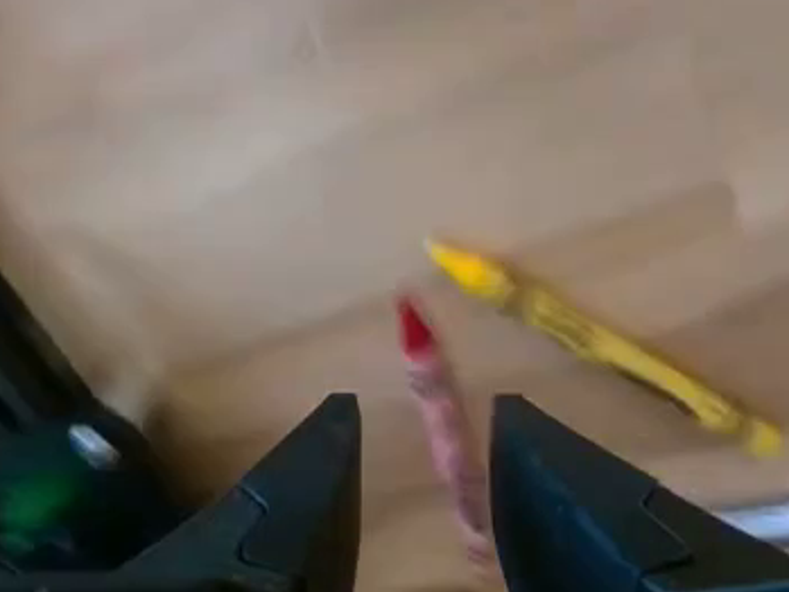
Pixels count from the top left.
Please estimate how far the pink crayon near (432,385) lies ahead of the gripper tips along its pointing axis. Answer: 7.1 cm
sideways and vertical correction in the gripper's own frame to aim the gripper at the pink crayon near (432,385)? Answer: 0.7 cm right / 2.7 cm down
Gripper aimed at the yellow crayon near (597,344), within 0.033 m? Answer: no
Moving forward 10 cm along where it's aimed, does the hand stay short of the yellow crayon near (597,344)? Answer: no
